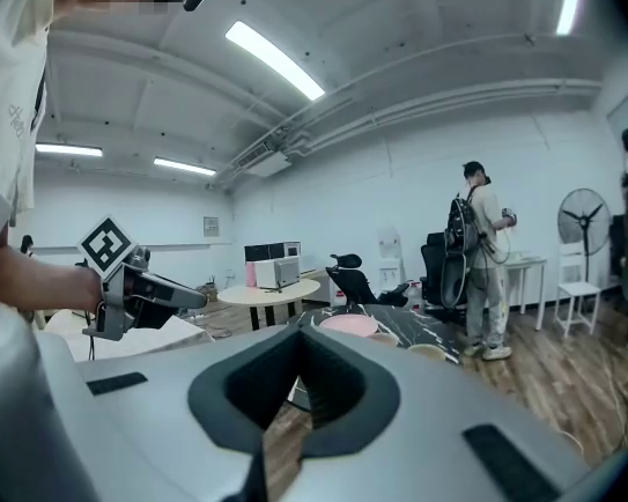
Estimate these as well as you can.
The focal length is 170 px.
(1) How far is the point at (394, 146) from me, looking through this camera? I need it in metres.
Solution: 2.29 m
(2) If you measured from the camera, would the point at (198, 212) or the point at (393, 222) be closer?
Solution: the point at (393, 222)
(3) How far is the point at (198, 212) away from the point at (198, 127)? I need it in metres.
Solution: 2.24 m
